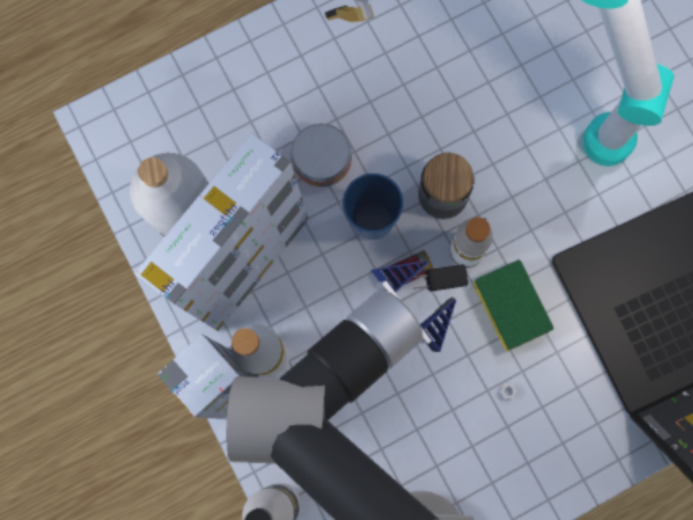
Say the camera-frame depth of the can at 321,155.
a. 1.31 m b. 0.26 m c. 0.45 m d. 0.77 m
a
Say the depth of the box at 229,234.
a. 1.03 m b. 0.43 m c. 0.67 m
a
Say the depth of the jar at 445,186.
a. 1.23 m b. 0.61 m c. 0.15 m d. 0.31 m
a
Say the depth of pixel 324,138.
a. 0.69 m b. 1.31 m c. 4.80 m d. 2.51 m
b
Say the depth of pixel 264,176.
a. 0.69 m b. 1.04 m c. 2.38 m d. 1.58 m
b
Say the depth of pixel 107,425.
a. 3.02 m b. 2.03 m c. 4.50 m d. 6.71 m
b
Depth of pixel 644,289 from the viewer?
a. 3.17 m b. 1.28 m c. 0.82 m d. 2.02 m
b
